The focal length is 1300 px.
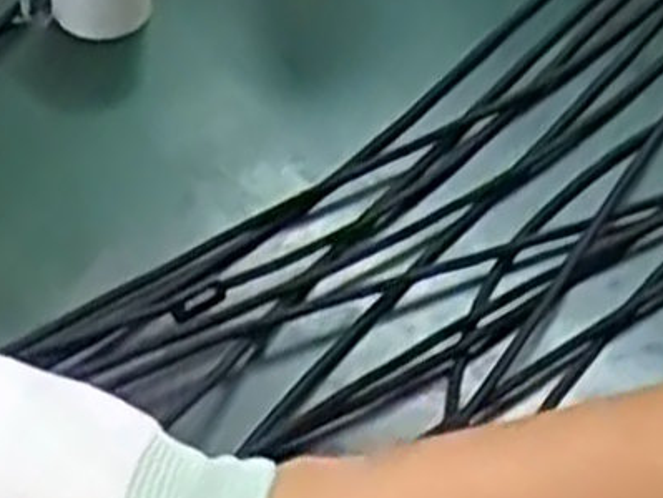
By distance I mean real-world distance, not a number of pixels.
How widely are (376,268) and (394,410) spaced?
57mm

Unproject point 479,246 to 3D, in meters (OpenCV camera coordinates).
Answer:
(0.053, -0.001, 0.475)

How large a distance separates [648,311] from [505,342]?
0.05m

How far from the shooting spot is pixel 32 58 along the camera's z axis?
0.52 m

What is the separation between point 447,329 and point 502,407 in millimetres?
32

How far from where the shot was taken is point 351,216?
0.48m

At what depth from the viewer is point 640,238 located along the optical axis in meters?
0.48

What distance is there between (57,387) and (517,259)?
196 millimetres

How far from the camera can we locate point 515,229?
1.552 ft

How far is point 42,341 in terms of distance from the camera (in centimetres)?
43.6

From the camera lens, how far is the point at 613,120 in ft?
1.69

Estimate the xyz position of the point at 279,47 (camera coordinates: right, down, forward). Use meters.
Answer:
(-0.023, -0.091, 0.585)

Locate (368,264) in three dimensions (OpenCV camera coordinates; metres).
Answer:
(0.013, 0.006, 0.459)

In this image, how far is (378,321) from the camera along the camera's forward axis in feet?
1.46

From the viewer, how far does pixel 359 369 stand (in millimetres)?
433

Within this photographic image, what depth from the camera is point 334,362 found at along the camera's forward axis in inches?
17.03

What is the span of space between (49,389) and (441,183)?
0.660ft
